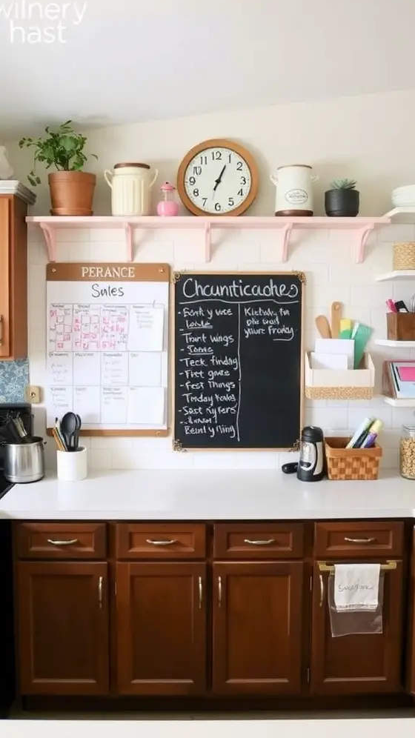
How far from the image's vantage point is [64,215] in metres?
2.71

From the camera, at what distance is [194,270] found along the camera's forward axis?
2.91m

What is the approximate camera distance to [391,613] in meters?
2.44

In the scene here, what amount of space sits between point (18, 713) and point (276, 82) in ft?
8.68

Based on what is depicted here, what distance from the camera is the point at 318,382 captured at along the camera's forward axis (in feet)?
9.21

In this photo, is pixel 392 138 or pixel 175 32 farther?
pixel 392 138

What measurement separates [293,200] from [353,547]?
1397 millimetres

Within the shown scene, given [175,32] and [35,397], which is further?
[35,397]

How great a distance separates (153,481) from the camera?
2.77 meters

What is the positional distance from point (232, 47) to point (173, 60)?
22 cm

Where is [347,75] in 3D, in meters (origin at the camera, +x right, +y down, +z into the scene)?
(0.56, -1.17, 2.64)

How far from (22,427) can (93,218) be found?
90 cm

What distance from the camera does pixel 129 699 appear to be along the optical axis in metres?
2.52

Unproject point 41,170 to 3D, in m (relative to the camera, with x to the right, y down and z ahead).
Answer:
(-0.72, -0.87, 2.88)

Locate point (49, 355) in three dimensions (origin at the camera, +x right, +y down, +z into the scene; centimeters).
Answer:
(-70, -6, 291)

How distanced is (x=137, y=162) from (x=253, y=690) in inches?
83.7

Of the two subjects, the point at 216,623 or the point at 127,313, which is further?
the point at 127,313

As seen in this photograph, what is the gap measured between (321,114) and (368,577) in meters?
1.92

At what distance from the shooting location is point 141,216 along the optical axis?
2.70m

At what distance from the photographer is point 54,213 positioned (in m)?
2.74

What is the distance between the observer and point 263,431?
116 inches
